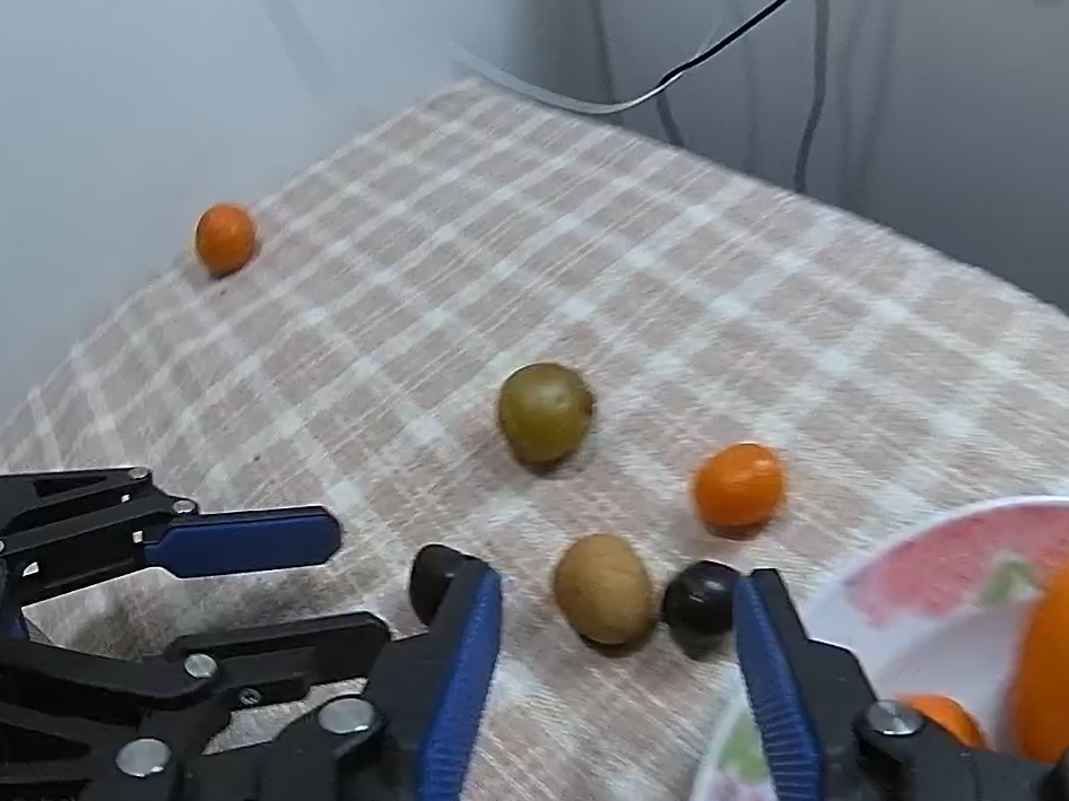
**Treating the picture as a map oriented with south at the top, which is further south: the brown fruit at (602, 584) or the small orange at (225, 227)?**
the small orange

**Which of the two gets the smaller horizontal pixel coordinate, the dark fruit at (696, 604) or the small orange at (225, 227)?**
the small orange

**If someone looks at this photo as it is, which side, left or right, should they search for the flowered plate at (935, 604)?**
right

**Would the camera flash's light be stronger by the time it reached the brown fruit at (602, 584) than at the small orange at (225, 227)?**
yes

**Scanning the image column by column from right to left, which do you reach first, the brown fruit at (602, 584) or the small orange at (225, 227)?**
the brown fruit

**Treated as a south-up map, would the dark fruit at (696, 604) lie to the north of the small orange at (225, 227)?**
yes

